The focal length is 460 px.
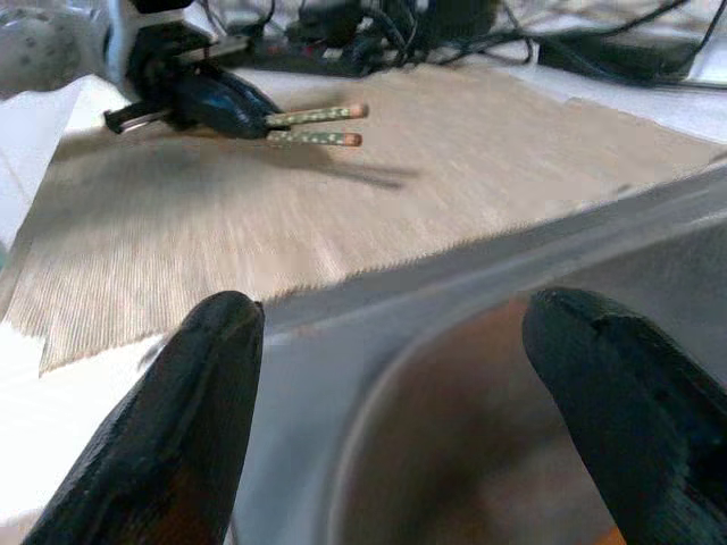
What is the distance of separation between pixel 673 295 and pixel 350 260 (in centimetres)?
18.0

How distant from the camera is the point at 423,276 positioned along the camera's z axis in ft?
0.675

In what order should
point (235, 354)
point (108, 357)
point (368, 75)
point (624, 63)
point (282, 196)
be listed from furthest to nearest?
point (368, 75) > point (624, 63) > point (282, 196) > point (108, 357) > point (235, 354)

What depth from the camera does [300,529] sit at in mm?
122

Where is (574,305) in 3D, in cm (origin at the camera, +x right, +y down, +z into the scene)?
(4.0, 0.7, 8.6)

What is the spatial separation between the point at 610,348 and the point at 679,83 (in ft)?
1.406

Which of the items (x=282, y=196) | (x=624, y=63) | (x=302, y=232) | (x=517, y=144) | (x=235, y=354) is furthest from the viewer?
(x=624, y=63)

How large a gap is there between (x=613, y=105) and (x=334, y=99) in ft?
0.819

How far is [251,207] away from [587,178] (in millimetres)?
205

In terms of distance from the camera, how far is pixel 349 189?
0.284 meters

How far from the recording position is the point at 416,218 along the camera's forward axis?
24.9 centimetres

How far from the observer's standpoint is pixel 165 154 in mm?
350

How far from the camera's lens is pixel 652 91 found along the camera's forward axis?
39.4 centimetres

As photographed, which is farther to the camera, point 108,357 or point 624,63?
point 624,63

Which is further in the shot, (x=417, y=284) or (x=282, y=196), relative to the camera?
(x=282, y=196)

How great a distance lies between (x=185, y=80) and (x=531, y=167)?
0.830 ft

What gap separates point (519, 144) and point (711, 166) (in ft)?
0.376

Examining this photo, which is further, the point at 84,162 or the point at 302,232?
the point at 84,162

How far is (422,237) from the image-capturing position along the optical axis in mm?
233

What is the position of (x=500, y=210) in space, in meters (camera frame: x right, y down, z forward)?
(0.075, -0.032, 0.251)

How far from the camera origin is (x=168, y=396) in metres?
0.063

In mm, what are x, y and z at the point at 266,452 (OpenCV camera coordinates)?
(-30, 57, 140)

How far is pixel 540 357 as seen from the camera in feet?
0.322
